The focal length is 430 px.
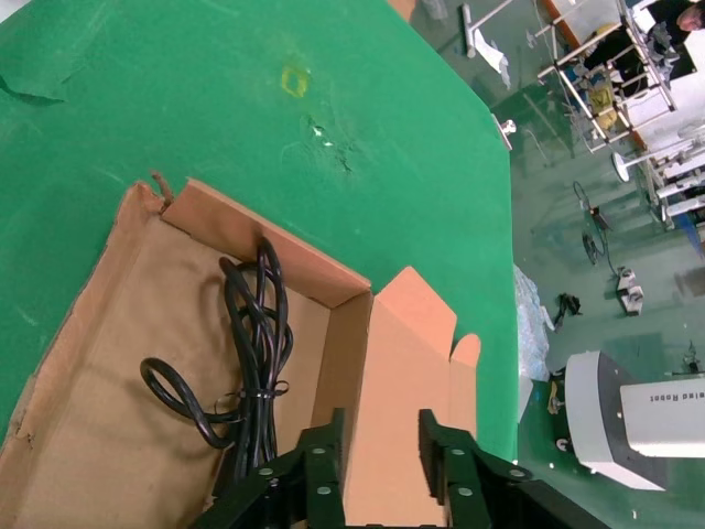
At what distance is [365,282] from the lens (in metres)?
0.376

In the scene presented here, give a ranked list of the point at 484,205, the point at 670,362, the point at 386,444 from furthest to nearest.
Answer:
the point at 670,362, the point at 484,205, the point at 386,444

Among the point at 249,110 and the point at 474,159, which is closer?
the point at 249,110

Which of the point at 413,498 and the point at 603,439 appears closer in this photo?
the point at 413,498

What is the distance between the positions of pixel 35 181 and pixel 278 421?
0.240 meters

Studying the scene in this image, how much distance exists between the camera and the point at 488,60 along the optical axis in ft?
10.135

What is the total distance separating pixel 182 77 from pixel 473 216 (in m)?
0.437

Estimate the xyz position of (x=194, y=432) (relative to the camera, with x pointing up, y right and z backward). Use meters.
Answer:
(-0.114, -0.111, -0.297)

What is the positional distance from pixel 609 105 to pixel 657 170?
1.985 metres

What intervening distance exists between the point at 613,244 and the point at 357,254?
3.947 m

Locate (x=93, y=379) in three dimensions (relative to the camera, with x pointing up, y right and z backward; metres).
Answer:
(-0.070, -0.162, -0.265)

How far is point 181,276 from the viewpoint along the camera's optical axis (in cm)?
32.3

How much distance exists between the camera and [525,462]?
1.831 meters

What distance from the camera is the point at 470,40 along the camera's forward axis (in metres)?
2.937

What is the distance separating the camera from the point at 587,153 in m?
4.082

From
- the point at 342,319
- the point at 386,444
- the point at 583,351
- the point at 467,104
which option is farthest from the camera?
the point at 583,351

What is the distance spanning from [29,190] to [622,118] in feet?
15.773

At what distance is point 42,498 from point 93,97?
27.0 centimetres

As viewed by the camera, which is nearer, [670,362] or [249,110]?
[249,110]

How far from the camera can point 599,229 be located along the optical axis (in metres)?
3.590

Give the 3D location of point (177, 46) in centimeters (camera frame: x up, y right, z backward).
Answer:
(19.9, -16.0, -38.5)

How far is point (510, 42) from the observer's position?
3.590 metres

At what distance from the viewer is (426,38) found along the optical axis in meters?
2.574
